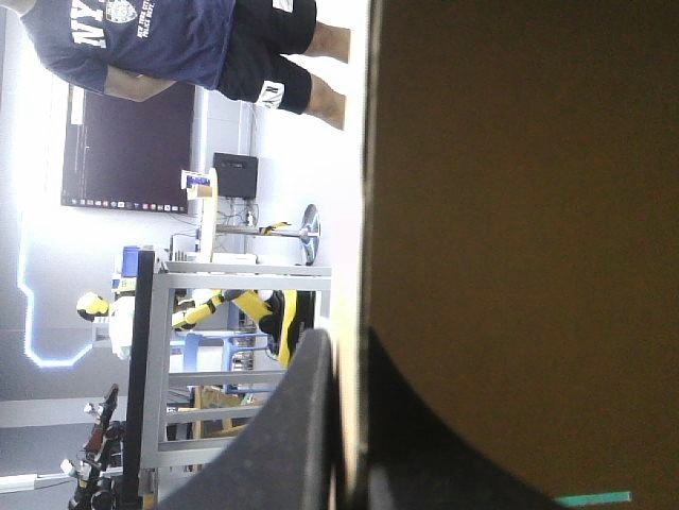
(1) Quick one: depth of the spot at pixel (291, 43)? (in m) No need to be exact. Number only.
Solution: 1.9
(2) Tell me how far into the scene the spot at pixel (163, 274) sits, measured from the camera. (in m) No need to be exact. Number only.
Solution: 1.6
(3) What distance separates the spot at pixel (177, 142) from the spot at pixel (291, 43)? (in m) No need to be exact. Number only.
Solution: 4.1
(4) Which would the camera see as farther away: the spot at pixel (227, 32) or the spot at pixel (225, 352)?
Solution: spot at pixel (225, 352)
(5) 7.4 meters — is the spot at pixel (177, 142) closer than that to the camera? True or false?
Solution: True.
